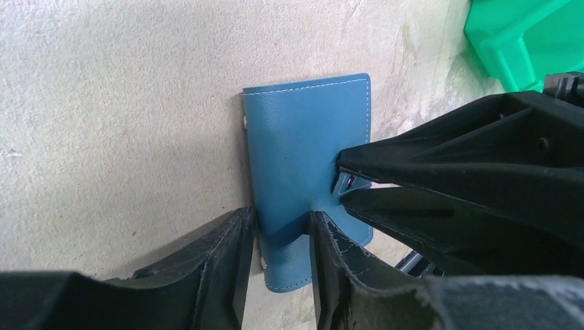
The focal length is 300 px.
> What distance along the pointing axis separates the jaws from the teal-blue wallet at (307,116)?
It's 0.033 m.
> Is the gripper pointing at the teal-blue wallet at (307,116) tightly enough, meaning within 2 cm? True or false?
False
